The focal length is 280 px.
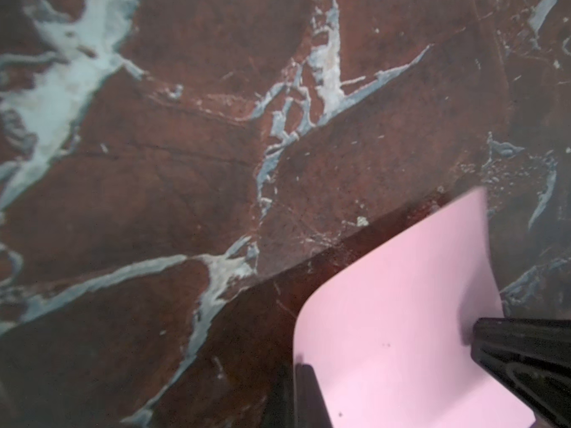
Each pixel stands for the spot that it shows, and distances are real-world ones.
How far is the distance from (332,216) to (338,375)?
5.6 centimetres

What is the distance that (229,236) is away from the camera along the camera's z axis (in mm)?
94

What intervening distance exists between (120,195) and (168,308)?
3.5cm

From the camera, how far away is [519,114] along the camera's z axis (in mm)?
130

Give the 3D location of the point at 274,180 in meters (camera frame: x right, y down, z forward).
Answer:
(-0.004, -0.011, 0.098)

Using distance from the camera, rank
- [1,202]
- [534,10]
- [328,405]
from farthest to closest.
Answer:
[534,10]
[328,405]
[1,202]

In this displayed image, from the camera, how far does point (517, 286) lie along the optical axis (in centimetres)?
13.2

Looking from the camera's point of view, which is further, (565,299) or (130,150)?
(565,299)

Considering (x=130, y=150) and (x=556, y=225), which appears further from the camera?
(x=556, y=225)

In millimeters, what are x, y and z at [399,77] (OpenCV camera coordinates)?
(45, -51, 111)

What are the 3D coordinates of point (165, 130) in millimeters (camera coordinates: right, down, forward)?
(-37, -24, 88)

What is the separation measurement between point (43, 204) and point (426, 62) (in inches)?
5.56

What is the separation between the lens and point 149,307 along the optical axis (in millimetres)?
88

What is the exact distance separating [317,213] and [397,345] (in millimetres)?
61

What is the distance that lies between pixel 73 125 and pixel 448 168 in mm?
135

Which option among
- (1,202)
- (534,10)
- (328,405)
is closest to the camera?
(1,202)

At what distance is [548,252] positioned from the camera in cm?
13.7

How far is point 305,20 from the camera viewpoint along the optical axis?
0.100m

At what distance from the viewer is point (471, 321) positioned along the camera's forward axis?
4.85 inches

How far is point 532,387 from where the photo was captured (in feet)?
0.337

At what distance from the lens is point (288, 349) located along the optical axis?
0.100m

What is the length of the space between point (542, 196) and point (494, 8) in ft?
0.283

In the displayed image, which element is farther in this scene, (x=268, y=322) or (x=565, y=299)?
(x=565, y=299)
